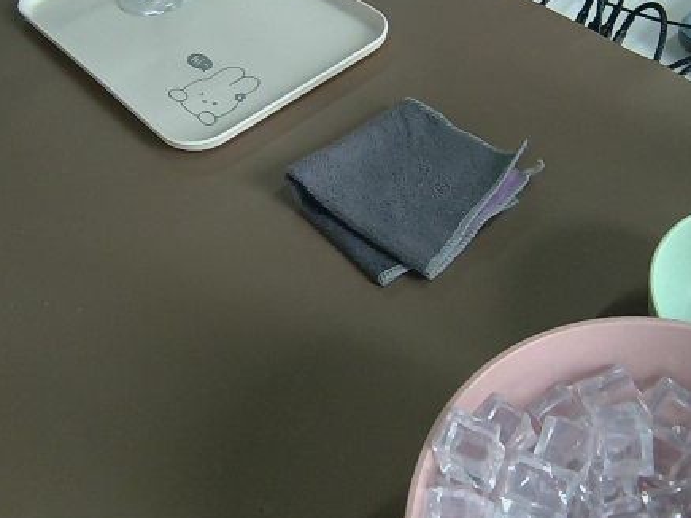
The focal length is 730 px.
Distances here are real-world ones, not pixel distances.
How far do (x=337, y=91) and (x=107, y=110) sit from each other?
0.185 metres

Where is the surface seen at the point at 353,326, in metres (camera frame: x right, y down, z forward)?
(0.005, 0.040, 0.440)

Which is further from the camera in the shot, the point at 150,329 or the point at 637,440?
the point at 150,329

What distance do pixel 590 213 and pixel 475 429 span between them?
0.786 ft

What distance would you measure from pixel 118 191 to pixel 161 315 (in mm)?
120

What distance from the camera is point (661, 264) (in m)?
0.396

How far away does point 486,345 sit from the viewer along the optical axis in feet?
1.398

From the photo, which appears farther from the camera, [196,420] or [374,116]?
[374,116]

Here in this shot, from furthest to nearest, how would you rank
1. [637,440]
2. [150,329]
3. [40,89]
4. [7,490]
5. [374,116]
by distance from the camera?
[40,89] > [374,116] > [150,329] > [7,490] > [637,440]

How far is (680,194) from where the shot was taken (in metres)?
0.488

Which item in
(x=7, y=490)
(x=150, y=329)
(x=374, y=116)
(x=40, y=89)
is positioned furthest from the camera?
(x=40, y=89)

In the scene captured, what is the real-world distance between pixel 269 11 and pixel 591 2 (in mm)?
324

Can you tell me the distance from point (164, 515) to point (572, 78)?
428 mm

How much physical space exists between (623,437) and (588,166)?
0.248m

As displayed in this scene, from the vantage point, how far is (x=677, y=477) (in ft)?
1.066

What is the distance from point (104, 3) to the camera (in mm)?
684

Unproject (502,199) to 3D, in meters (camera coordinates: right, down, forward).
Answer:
(0.103, -0.039, 0.481)

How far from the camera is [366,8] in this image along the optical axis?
63.6 centimetres

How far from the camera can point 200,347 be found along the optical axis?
1.440ft

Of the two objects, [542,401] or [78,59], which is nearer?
[542,401]

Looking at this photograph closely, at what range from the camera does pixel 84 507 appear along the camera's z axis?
38.3cm

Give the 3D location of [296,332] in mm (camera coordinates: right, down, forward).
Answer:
(-29, 44, 441)

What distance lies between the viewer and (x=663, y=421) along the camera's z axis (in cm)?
32.9
